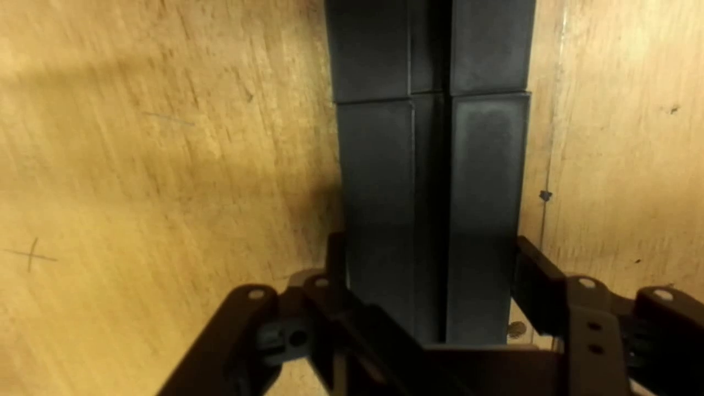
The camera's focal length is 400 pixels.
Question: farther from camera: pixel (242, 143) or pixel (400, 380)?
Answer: Pixel (242, 143).

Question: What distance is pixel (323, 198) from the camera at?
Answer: Around 0.159 m.

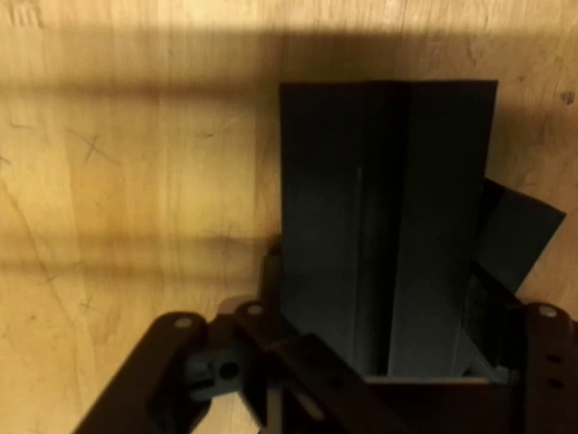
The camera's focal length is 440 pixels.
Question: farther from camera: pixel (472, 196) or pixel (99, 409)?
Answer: Pixel (472, 196).

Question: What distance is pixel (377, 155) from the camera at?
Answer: Around 0.132 m.

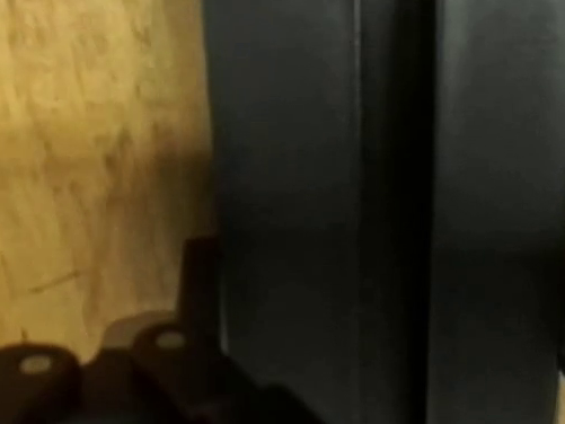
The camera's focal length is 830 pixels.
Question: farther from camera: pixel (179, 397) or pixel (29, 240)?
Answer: Pixel (29, 240).

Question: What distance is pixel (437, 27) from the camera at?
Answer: Around 0.131 m.

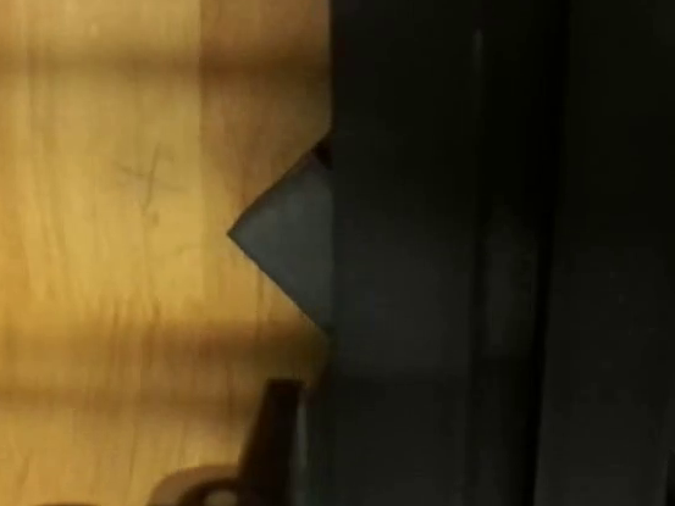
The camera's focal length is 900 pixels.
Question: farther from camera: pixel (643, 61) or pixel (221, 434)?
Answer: Pixel (221, 434).

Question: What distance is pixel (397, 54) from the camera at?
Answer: Around 0.142 m.

